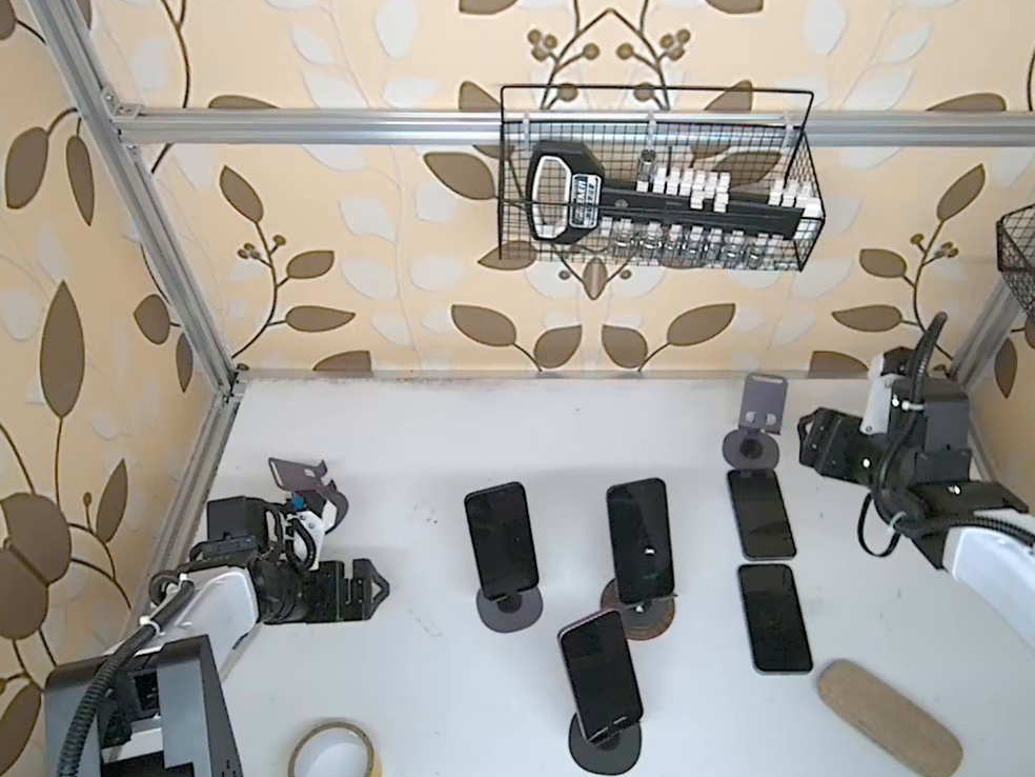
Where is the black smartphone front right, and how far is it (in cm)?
(763, 517), 105.8 cm
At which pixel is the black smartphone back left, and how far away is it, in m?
(502, 515), 0.875 m
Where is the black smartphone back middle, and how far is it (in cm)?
(635, 509), 88.0 cm
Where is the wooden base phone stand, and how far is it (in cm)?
(647, 620), 96.4 cm
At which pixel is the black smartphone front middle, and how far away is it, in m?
(600, 670), 0.784 m
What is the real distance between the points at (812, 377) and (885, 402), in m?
0.59
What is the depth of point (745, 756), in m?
0.87
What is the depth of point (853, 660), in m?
0.92
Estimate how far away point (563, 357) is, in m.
1.24
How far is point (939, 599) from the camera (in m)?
0.98
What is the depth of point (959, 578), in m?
0.62
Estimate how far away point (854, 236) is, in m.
1.05
